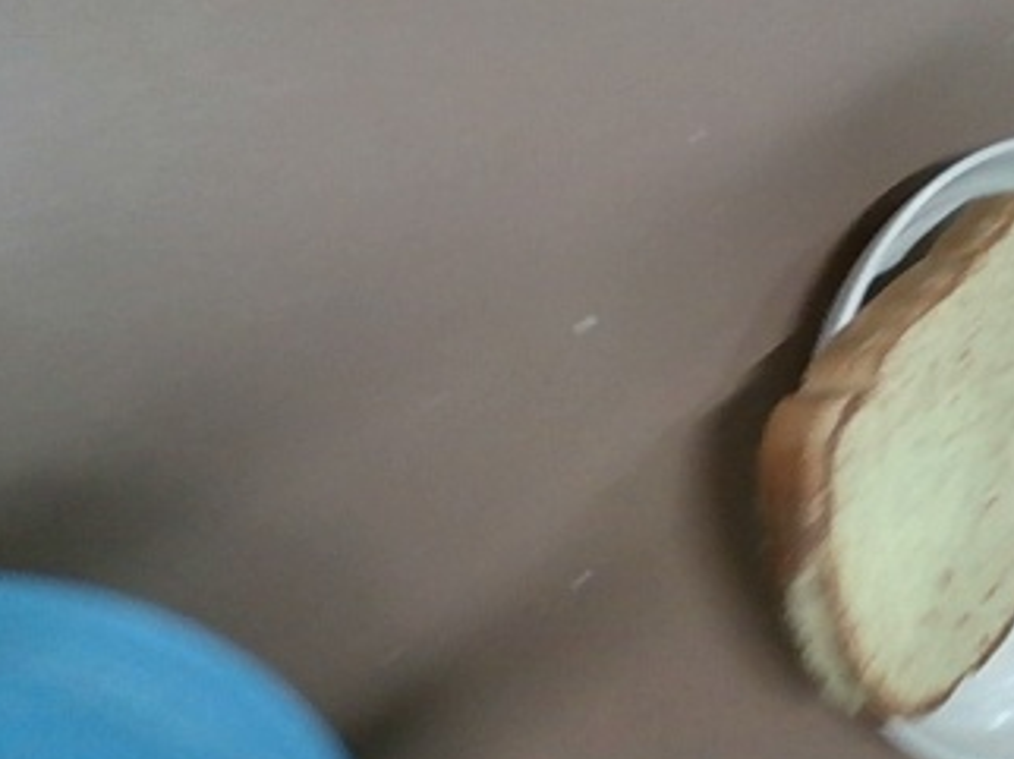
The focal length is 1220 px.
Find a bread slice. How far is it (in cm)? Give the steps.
Pixel: (933, 470)
Edges: (884, 291), (975, 667)
Apparent size = √((975 − 884)² + (667 − 291)²) = 387 px
Physical size ≈ 11.0 cm
Depth = focal length × physical size ÷ apparent size = 1220 × 11.0 ÷ 387 = 34.7 cm
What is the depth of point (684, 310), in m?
0.336
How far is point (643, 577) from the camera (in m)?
0.335
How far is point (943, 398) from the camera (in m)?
0.331
